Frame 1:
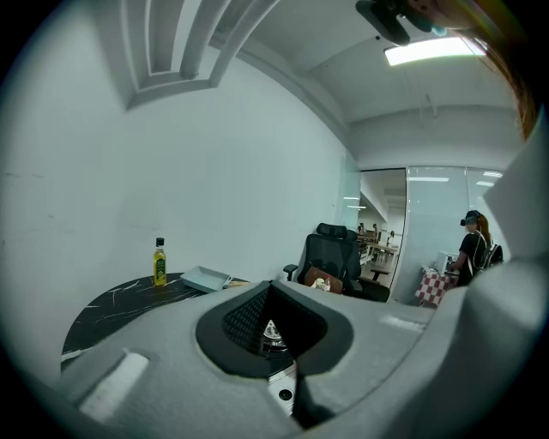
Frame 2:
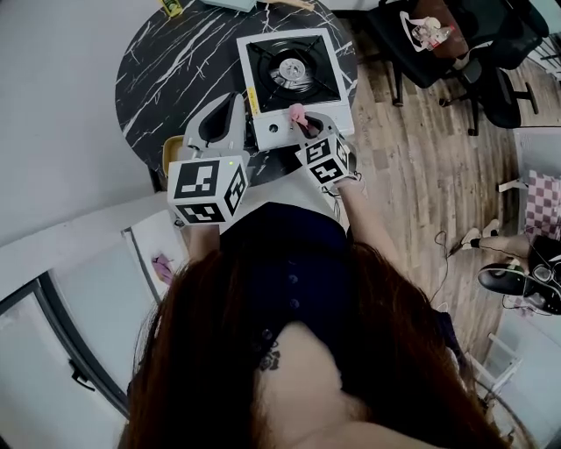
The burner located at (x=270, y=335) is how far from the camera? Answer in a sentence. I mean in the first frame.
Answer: The burner located at (x=270, y=335) lies at roughly 0.26 metres from the camera.
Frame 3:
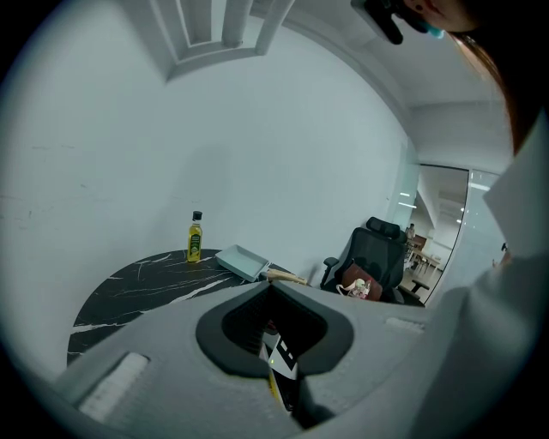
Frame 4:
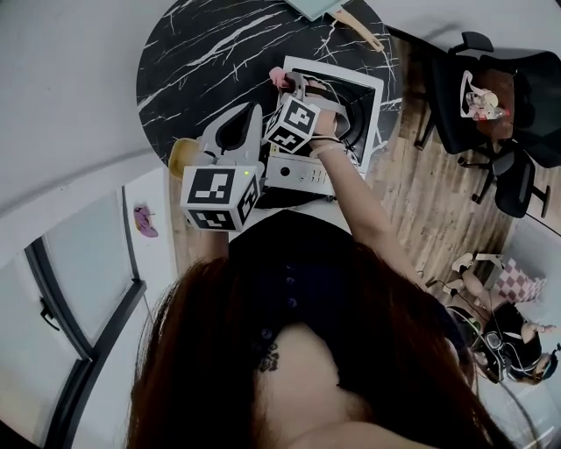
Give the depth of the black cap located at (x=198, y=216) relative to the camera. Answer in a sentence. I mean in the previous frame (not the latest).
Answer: The range from the camera to the black cap located at (x=198, y=216) is 0.45 metres.
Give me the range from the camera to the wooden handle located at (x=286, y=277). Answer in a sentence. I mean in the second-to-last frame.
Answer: Measured from the camera, the wooden handle located at (x=286, y=277) is 0.48 metres away.
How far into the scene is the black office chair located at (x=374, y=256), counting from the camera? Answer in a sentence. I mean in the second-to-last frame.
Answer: The z-distance from the camera to the black office chair located at (x=374, y=256) is 1.05 metres.
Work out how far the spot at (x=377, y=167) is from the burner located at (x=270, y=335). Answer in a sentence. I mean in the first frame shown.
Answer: Taking depth into account, the spot at (x=377, y=167) and the burner located at (x=270, y=335) are 3.17 metres apart.
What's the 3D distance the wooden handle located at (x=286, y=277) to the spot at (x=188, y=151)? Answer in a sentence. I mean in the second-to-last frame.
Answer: Between the wooden handle located at (x=286, y=277) and the spot at (x=188, y=151), the distance is 0.83 metres.
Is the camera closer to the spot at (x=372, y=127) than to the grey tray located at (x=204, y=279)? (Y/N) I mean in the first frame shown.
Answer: N
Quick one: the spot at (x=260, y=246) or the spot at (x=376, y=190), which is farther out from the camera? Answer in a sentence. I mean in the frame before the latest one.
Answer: Of the spot at (x=376, y=190) and the spot at (x=260, y=246), the one farther from the camera is the spot at (x=376, y=190).
